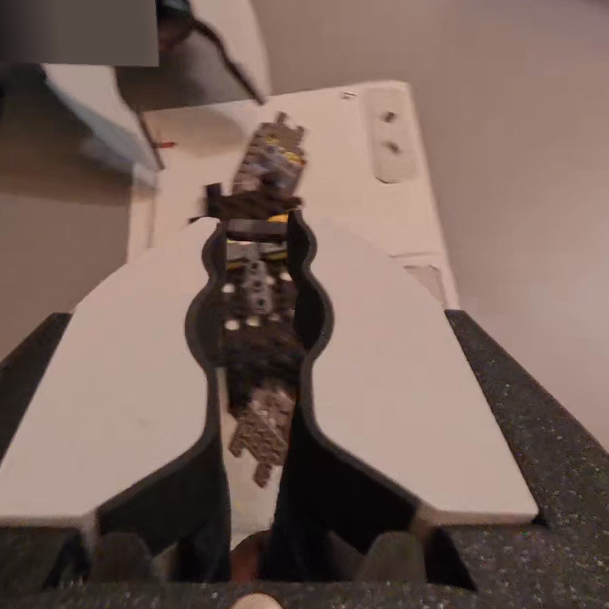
The front-to-back separation from the spot at (316, 472) back to the spot at (354, 285) is 2.9 cm.
The camera is separated from the spot at (606, 193) by 22.0 cm.
In terms of distance to the camera, between the spot at (197, 138) and the spot at (77, 454) the larger belongs to the spot at (197, 138).
Between the spot at (156, 445) and the spot at (498, 329), the one lying at greater depth is the spot at (498, 329).
The direct distance between the spot at (156, 445) and the spot at (354, 285) works out to 4.8 cm.
The distance separating the spot at (316, 472) and the spot at (498, 329) is roughly 14.4 cm.
The 3D distance between the spot at (77, 454) and the spot at (606, 193) comes to 22.1 cm.
